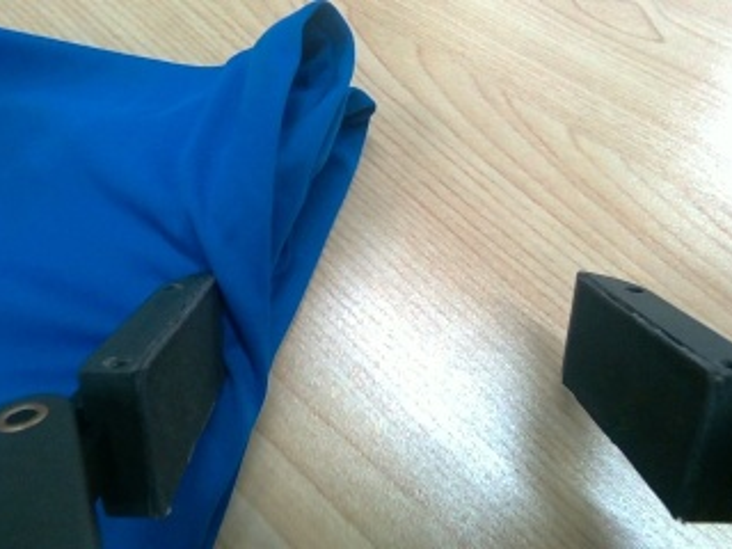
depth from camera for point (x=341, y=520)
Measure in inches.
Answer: 3.8 in.
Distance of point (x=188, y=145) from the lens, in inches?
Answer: 3.9 in.
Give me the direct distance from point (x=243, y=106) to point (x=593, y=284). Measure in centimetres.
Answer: 7.0 cm.
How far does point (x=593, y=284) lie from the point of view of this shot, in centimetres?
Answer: 8.5 cm.
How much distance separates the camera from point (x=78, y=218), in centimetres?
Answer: 10.3 cm.
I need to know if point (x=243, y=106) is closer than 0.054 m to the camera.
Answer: No.
